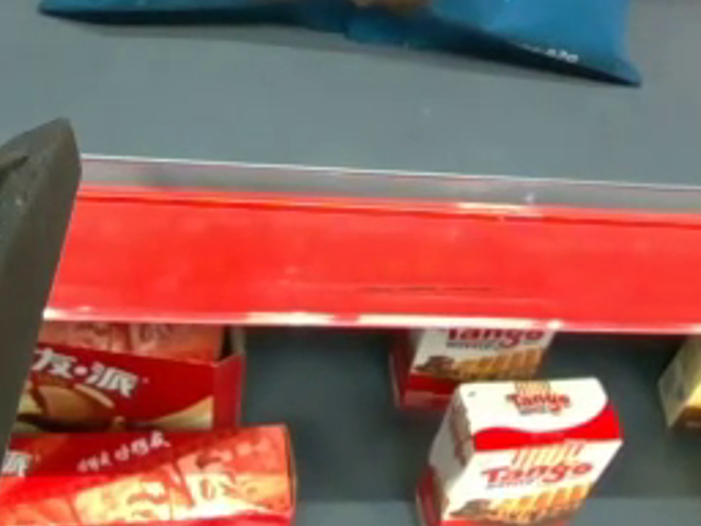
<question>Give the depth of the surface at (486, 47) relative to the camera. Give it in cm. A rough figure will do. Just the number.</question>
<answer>32</answer>
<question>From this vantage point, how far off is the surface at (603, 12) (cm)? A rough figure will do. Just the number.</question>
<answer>31</answer>
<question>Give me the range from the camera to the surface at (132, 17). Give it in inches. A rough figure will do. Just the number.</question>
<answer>12</answer>
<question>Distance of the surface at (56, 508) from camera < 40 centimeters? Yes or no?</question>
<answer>no</answer>
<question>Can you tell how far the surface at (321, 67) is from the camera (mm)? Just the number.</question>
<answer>303</answer>
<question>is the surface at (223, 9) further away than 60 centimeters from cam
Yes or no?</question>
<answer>no</answer>
